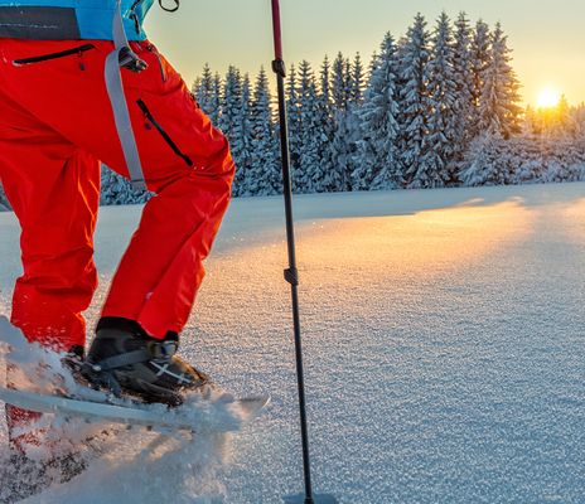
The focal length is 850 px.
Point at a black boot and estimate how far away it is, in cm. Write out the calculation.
Position in the image: (139, 363)
Endpoints: (92, 344), (199, 387)
Span in pixels = √((199 - 92)² + (387 - 344)²) = 115 px
True span ≈ 26.1 cm
Distance = focal length × true span / span in pixels = 850 × 26.1 / 115 = 192.9 cm
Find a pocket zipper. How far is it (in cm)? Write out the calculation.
Position in the image: (54, 56)
Endpoints: (13, 63), (95, 47)
Span in pixels = √((95 - 13)² + (63 - 47)²) = 84 px
True span ≈ 18.9 cm
Distance = focal length × true span / span in pixels = 850 × 18.9 / 84 = 191.2 cm
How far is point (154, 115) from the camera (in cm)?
192.2
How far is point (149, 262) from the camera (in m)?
1.929
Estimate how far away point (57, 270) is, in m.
1.946
